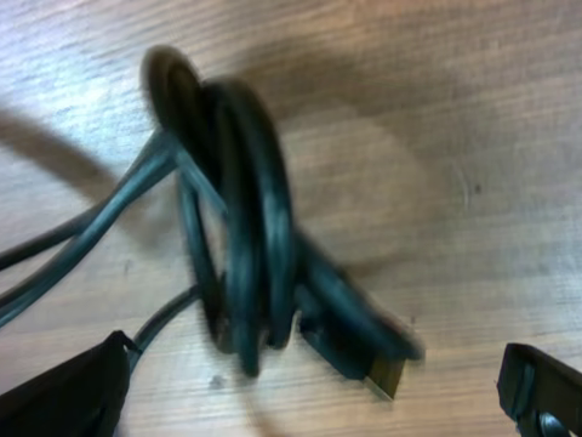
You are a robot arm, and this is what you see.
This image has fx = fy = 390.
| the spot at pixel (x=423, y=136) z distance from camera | 5.0 inches |
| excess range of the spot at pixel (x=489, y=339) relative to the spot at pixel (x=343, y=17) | 0.9 inches |
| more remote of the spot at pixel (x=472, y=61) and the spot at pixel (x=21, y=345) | The spot at pixel (x=21, y=345) |
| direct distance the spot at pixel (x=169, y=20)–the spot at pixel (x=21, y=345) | 6.4 inches |
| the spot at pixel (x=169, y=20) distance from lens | 5.2 inches |
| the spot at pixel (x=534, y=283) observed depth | 5.3 inches |
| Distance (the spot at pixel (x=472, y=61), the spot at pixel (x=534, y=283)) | 3.2 inches |
